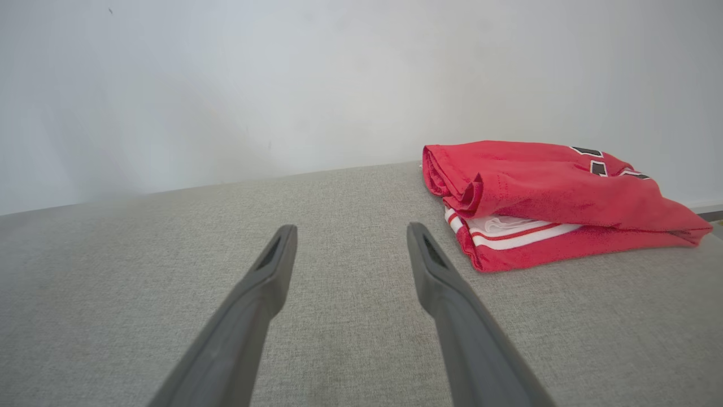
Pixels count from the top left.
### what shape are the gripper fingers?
They're long and narrow with rounded tips.

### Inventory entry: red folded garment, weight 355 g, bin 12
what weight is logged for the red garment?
The logged weight is 355 g.

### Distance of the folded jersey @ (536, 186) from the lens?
19.7 cm

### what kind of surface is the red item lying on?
grey woven-looking fabric surface

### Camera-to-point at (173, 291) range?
21.1 cm

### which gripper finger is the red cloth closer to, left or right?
The red cloth is closer to the right gripper finger.

